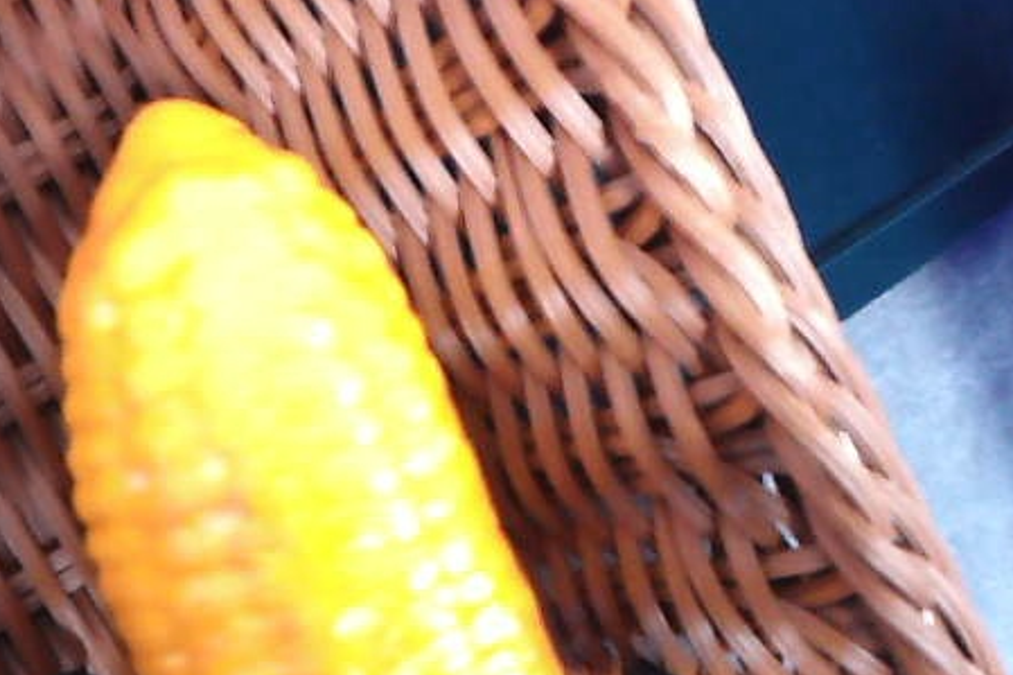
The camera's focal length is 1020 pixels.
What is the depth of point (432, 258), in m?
0.122
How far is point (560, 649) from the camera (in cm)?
13.3
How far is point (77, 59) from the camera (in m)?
0.132
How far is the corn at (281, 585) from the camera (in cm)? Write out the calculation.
Real size ~ 4.1 cm
Edge pixels: (122, 639), (496, 513)
Size in the image = sqrt((496 - 122)**2 + (639 - 513)**2) = 395 px
Distance from the camera = focal length * real size / size in the image = 1020 * 4.1 / 395 = 10.6 cm
